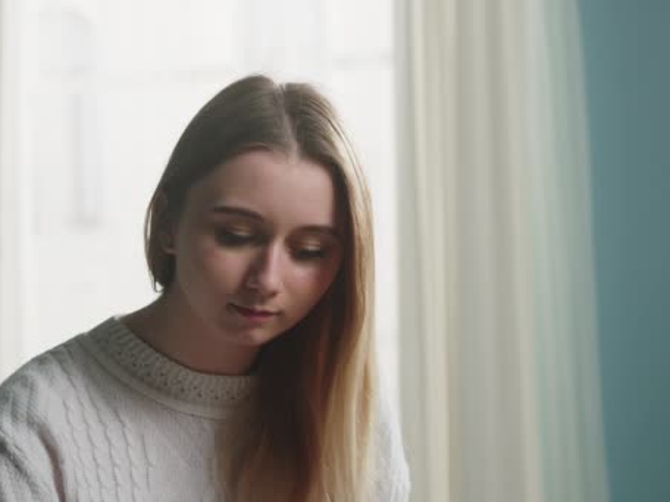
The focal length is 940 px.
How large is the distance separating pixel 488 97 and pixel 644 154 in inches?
14.3

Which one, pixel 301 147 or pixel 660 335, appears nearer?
pixel 301 147

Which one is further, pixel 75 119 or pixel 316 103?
pixel 75 119

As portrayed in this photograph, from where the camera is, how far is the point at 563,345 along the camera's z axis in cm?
201

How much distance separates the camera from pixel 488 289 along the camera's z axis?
6.65 feet

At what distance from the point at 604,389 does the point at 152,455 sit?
4.07ft

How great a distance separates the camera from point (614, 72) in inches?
81.8

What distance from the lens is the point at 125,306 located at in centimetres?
234

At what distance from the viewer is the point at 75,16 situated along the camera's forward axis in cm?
238

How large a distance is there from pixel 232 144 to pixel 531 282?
112 centimetres

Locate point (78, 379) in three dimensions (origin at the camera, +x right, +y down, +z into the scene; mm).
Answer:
(-315, 158, 1145)

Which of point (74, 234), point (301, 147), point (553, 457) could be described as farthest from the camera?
point (74, 234)

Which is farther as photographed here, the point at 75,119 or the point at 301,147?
the point at 75,119

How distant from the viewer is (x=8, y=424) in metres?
1.05

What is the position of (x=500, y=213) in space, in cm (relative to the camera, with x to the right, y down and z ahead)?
(35, -8, 203)

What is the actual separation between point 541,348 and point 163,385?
42.2 inches

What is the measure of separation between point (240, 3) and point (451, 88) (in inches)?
23.3

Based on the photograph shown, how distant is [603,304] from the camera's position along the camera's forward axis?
2.09 m

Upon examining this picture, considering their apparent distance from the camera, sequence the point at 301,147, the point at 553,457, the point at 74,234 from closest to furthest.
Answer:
the point at 301,147, the point at 553,457, the point at 74,234

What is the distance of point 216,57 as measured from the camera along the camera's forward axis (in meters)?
2.33

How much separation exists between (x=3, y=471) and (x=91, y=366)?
191 mm

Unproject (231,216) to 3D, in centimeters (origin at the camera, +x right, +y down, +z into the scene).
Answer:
(-12, -4, 104)

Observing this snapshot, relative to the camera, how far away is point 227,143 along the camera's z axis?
1.06 meters
